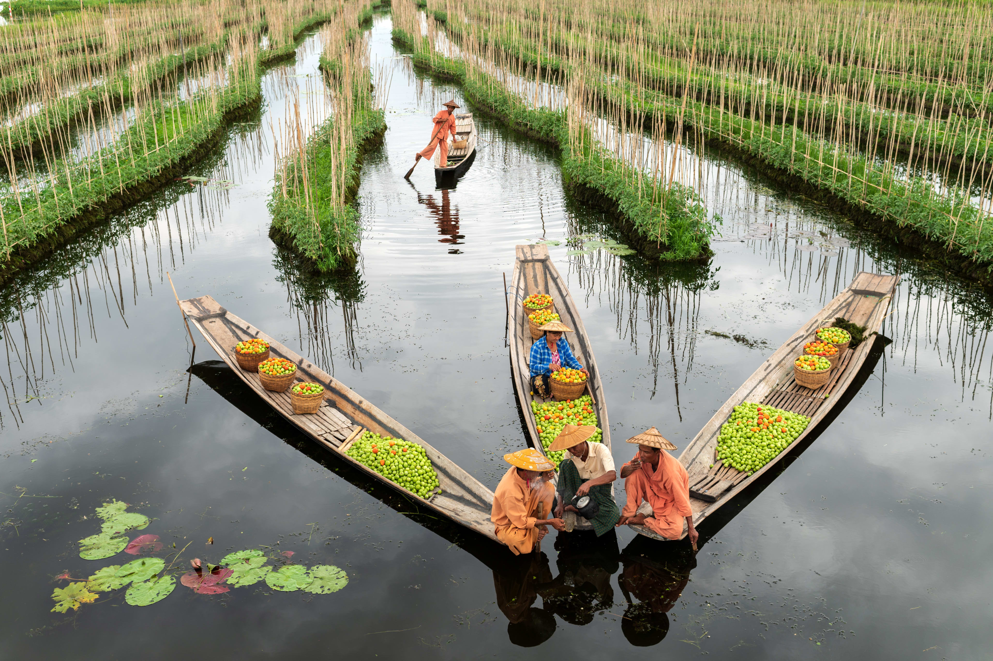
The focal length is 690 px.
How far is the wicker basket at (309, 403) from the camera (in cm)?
736.7
